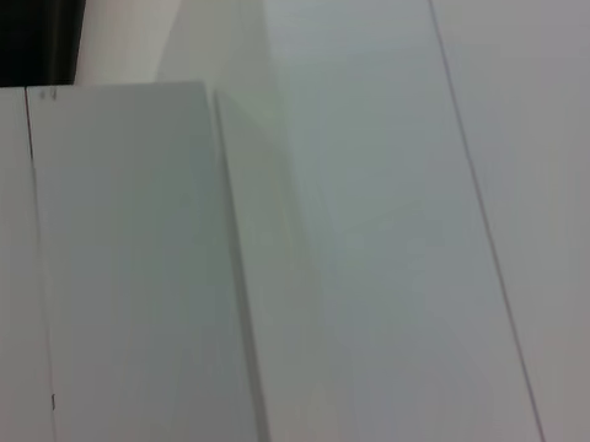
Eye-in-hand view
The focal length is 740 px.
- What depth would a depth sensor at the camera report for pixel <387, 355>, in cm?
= 86.9
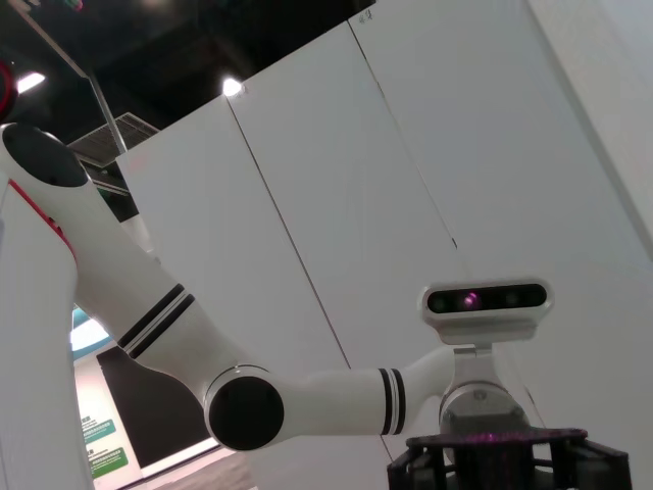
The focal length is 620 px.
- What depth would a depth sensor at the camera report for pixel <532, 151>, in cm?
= 140.5
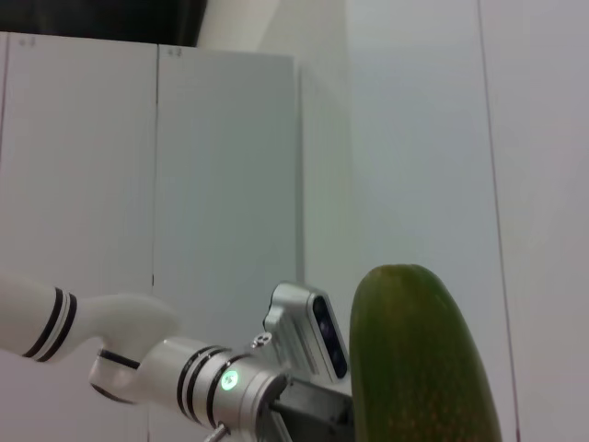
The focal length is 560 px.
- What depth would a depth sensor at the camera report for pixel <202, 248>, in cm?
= 140.0
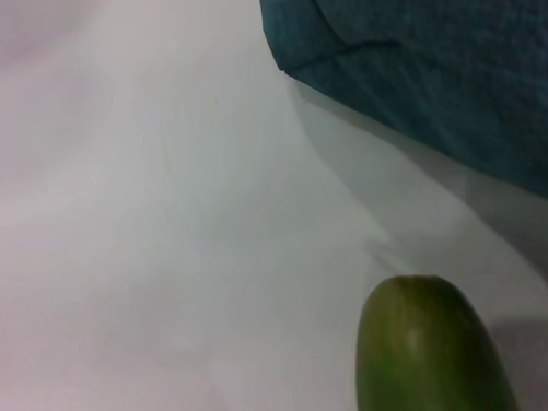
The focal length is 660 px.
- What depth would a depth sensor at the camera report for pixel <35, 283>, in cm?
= 21.8
